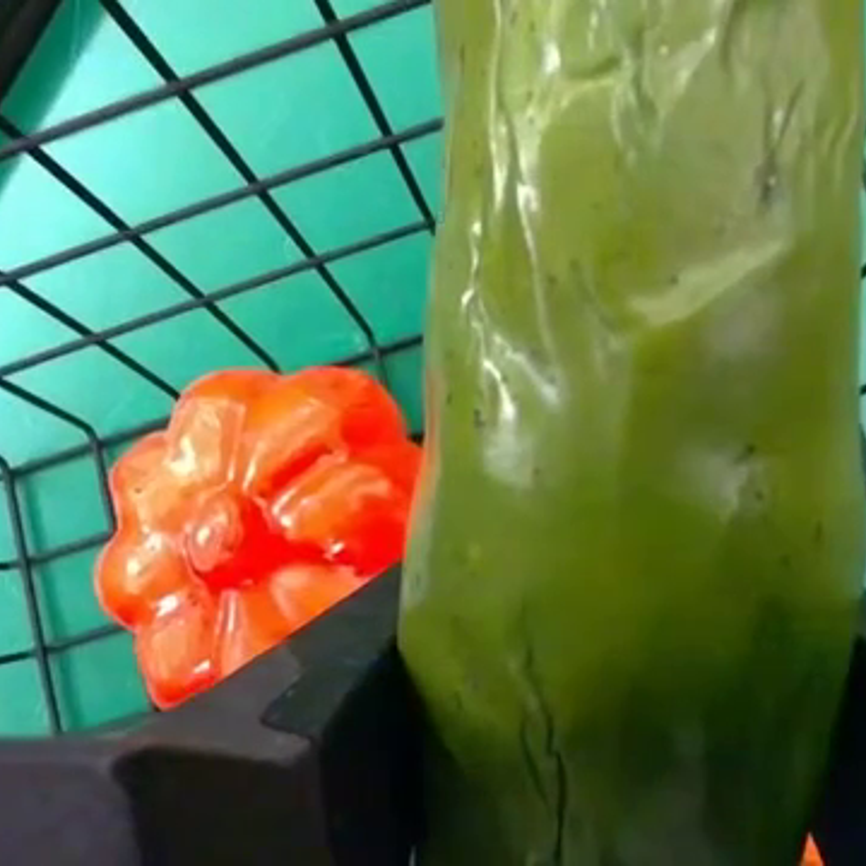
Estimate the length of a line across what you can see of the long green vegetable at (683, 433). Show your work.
Actual span ≈ 3.9 cm
Endpoints: (426, 433), (859, 433)
Span in pixels = 859 − 426 = 433 px
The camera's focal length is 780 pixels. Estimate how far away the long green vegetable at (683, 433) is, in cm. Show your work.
Depth = focal length × actual span ÷ span in pixels = 780 × 3.9 ÷ 433 = 7.0 cm
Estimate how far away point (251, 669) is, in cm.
6.9
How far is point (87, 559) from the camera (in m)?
0.220
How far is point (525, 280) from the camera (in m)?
0.066
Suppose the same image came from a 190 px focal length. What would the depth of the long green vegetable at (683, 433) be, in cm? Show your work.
Depth = focal length × actual span ÷ span in pixels = 190 × 3.9 ÷ 433 = 1.7 cm
